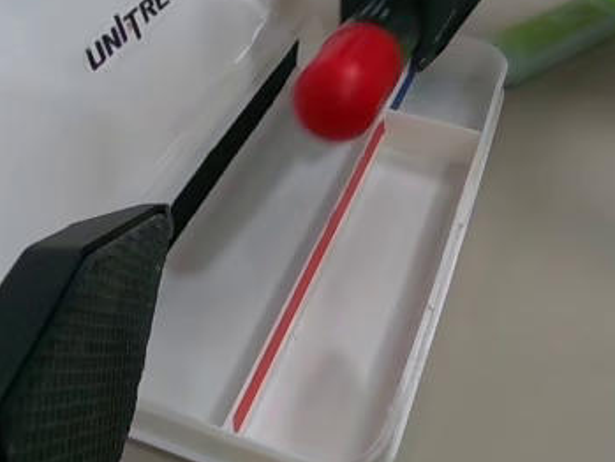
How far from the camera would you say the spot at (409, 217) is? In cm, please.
It's about 23.6cm away.

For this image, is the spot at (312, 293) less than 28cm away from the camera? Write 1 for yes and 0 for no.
1

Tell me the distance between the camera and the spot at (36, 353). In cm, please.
The spot at (36, 353) sits about 6.6cm away.

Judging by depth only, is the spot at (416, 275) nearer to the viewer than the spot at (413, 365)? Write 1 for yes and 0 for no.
0

